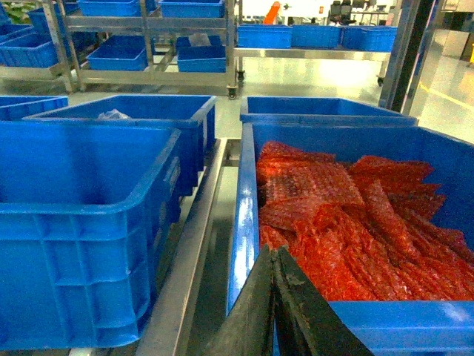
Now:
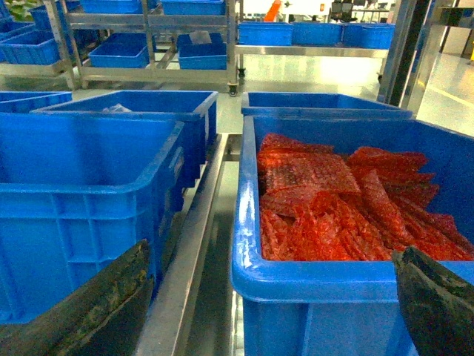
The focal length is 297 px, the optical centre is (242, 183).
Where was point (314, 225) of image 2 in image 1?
[317, 244]
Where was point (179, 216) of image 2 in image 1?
[176, 225]
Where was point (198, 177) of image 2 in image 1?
[196, 185]
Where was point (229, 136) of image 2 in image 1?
[228, 140]
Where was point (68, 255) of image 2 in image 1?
[54, 278]
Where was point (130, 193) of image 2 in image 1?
[120, 212]
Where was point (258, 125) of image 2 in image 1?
[257, 133]
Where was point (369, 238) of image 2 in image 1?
[375, 255]
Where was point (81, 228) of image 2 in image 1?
[69, 250]
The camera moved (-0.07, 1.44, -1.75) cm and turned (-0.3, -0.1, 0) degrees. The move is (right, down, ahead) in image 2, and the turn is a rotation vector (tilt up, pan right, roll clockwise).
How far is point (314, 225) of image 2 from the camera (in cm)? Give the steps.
Same point in image 1: (317, 244)
Lens distortion: small
Without the rotation = (317, 244) rotated by (0.3, 0.1, 0) degrees = (317, 242)
Parallax in y = 242 - 225 = 17 px
Pixels from centre = 242 - 183 = 59 px
Depth = (focal length · move down - pixels from centre · move ahead) / parallax = (297 · 1.44 - 59 · (-1.75)) / 17 = (427.68 - (-103.25)) / 17 = 530.93 / 17 = 31.2 cm
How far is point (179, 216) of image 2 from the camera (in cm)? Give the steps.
Same point in image 1: (176, 225)
Lens distortion: small
Without the rotation = (176, 225) rotated by (0.3, 0.1, 0) degrees = (177, 223)
Parallax in y = 223 - 216 = 7 px, too small to triangulate
Estimated depth ≈ 56.5 cm
